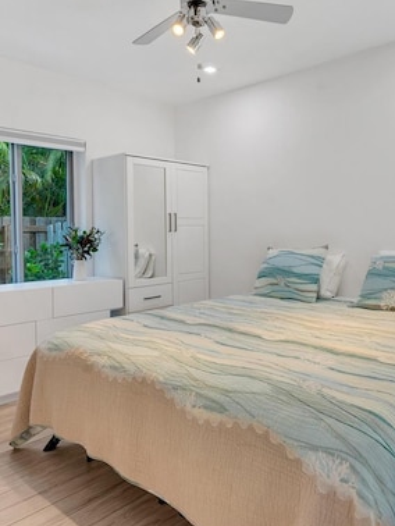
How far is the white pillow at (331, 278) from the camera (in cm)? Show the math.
Edges: (336, 252), (325, 299)
Physical span: about 38.6 cm
Span in pixels = sqrt((336 - 325)^2 + (299 - 252)^2) = 48 px
Focal length: about 430 px
Distance = focal length * physical span / span in pixels = 430 * 38.6 / 48 = 345.8 cm
